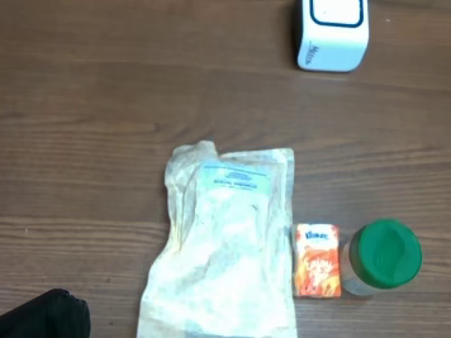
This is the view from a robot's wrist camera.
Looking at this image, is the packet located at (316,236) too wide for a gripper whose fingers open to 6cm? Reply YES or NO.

NO

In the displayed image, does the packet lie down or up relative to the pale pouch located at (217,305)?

up

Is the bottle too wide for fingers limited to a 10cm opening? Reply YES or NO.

NO

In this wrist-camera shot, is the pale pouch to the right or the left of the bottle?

left

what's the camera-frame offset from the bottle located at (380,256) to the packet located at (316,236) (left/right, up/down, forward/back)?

left 5.7cm / up 1.2cm / forward 4.9cm

